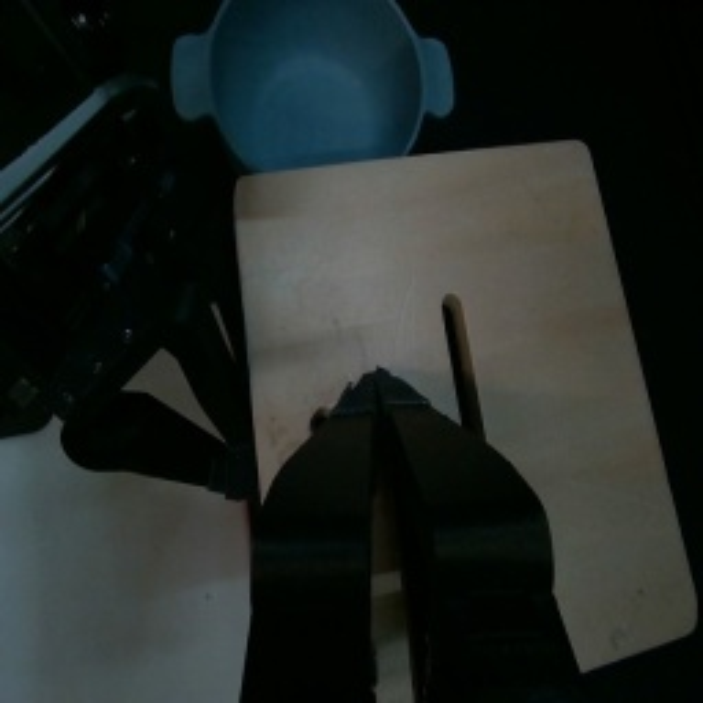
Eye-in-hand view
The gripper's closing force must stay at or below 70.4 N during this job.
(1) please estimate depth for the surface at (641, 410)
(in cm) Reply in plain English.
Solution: Relative to the camera, the surface at (641, 410) sits at a depth of 15.8 centimeters.
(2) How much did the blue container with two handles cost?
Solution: Can't tell from the photo
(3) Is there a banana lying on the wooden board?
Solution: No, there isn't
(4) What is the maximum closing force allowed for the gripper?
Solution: The closing force may be at most 70.4 N.
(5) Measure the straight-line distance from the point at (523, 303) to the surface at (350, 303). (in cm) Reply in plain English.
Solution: The point at (523, 303) and the surface at (350, 303) sit about 6.5 centimeters from each other.
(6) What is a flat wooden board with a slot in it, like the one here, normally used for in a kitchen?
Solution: Chopping food
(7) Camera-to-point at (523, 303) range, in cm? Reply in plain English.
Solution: The point at (523, 303) is at a depth of 15.8 centimeters.
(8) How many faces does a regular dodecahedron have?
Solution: Twelve
